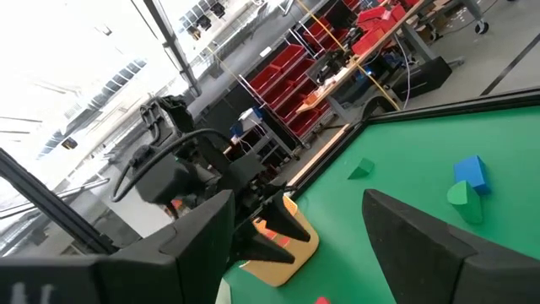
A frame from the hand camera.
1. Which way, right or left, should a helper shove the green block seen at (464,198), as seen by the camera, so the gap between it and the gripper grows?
right
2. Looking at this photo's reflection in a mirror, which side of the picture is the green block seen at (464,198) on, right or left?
left
